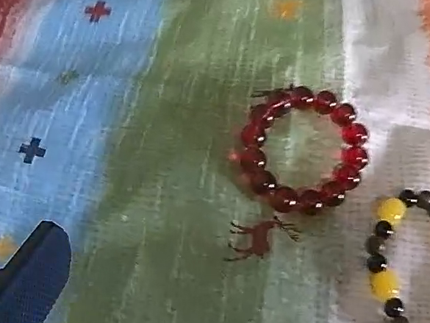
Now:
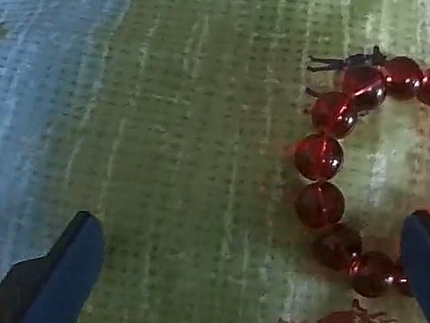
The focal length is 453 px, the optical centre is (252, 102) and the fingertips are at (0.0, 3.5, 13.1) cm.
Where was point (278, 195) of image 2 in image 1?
[232, 157]
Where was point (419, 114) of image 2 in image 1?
[315, 119]
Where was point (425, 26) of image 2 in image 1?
[323, 72]
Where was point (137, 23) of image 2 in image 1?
[157, 73]
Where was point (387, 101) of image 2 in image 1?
[293, 110]
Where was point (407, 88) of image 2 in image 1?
[305, 103]
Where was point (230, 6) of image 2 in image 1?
[209, 64]
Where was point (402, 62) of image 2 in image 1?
[301, 89]
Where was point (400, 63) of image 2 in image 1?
[300, 90]
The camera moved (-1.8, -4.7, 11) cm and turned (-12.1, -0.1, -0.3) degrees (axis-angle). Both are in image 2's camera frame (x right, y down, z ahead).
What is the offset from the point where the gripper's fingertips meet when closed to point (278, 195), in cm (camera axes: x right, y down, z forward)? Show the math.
Match in image 1: (232, 157)
Lens distortion: small
Corrected for the turn = (232, 157) rotated by (12.1, 0.1, 0.3) degrees = (233, 61)
Parallax in y = 61 - 195 = -134 px
Pixels from centre = 61 - 102 = -41 px
Depth = (focal length × move down - pixels from centre × move ahead) / parallax = (453 × (-4.7) - (-41) × 11) / (-134) = (-2129.1 - (-451)) / (-134) = -1678.1 / (-134) = 12.5 cm
Right of the camera = (x - centre x) × depth / focal length = (278 - 252) × 12.5 / 453 = 0.7 cm
Down from the camera = (y - centre y) × depth / focal length = (195 - 102) × 12.5 / 453 = 2.6 cm
From the fingertips = (right, down, depth) - fingertips = (0.7, 2.6, 12.5) - (0.0, 3.5, 13.1) = (0.7, -0.9, -0.6) cm
Is that point where the fingertips would close? yes
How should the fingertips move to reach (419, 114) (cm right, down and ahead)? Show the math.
Match in image 1: (315, 119)
Lens distortion: too large to triangulate
Estimated depth ≈ 14.0 cm
Right of the camera ≈ 5.4 cm
Down from the camera ≈ 0.4 cm
From the fingertips = (right, down, depth) - fingertips = (5.4, 0.4, 14.0) - (0.0, 3.5, 13.1) = (5.4, -3.1, 0.9) cm
Is that point where the fingertips would close? no
